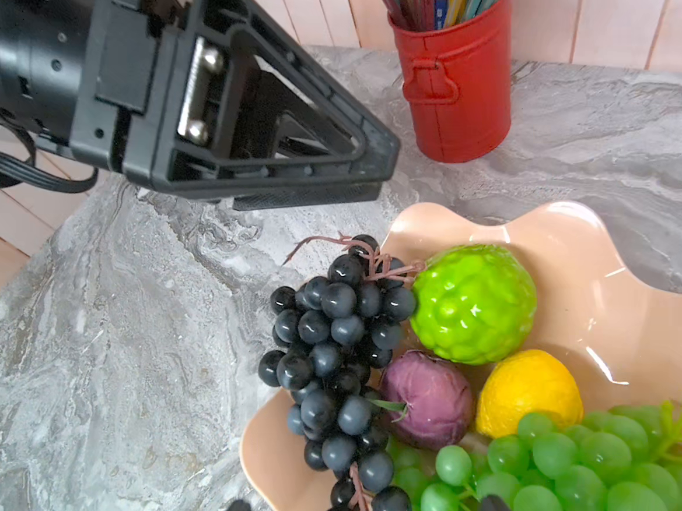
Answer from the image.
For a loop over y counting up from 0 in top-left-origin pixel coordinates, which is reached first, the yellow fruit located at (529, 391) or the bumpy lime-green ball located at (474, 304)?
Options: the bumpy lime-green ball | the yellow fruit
the bumpy lime-green ball
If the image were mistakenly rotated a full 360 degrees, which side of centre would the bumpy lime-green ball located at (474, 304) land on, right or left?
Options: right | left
right
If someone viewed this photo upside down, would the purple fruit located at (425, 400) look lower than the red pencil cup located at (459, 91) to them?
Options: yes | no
no
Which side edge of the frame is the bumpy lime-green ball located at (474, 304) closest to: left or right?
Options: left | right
right
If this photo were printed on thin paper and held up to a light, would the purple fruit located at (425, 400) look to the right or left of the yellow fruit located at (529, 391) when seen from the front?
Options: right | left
left
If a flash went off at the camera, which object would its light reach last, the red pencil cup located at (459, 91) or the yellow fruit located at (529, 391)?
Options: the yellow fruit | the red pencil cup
the red pencil cup
